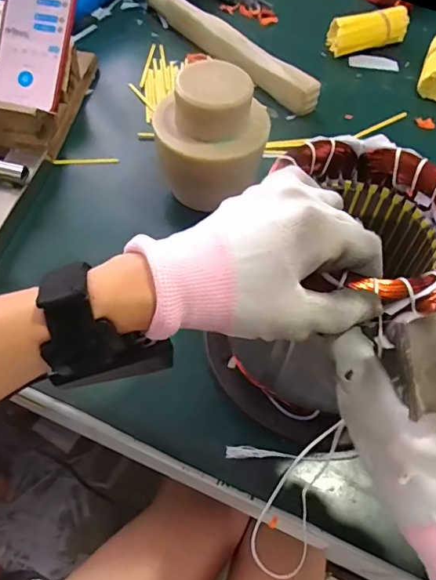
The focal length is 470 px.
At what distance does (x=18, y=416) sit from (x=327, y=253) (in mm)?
1009

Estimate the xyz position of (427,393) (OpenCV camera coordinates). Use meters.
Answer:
(0.093, 0.046, 0.207)

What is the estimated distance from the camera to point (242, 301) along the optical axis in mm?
222

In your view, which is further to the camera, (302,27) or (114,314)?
(302,27)

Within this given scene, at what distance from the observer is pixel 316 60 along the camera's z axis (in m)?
0.687

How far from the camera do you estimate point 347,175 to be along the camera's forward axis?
0.344 metres

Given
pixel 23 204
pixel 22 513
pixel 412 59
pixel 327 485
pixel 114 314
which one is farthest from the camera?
pixel 22 513

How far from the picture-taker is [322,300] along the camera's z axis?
234 mm

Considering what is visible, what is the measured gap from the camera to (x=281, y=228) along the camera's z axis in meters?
0.224

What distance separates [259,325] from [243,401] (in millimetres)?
176

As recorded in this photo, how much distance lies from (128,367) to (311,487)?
19.0 centimetres

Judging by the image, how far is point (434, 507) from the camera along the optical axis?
0.733ft

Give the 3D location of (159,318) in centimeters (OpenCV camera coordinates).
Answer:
(-2.7, 1.3, 21.6)

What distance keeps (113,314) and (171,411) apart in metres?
0.195

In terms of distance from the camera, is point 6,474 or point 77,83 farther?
point 6,474

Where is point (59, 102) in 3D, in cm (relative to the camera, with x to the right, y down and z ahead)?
(-18.6, -22.1, 55.5)

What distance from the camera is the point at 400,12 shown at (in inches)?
27.01

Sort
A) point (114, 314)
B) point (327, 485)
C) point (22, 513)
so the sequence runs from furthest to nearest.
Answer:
point (22, 513)
point (327, 485)
point (114, 314)

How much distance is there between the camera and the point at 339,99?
642mm

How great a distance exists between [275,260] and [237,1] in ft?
2.229

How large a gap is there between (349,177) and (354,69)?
419 millimetres

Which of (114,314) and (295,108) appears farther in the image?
(295,108)

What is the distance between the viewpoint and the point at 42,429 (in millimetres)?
1045
